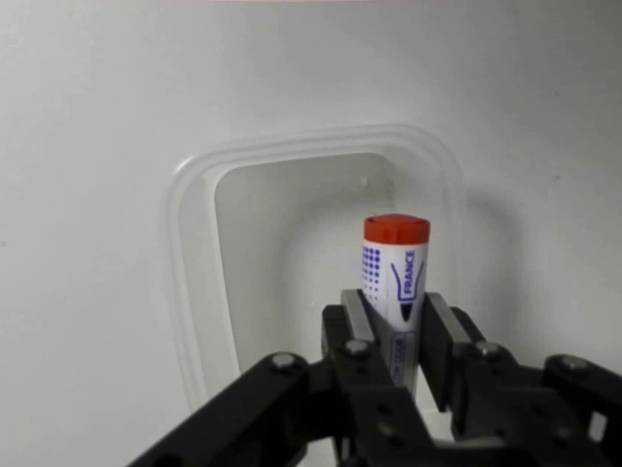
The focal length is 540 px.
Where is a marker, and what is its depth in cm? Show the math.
Position in the image: (397, 232)
Opposite edges: (366, 300), (421, 304)
Size in the image = √((421 - 366)² + (304 - 300)²) = 55 px
Real size ≈ 1.6 cm
Distance from the camera = focal length × real size / size in the image = 540 × 1.6 / 55 = 15.7 cm
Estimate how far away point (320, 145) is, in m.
0.236
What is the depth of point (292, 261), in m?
0.252
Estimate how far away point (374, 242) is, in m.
0.161
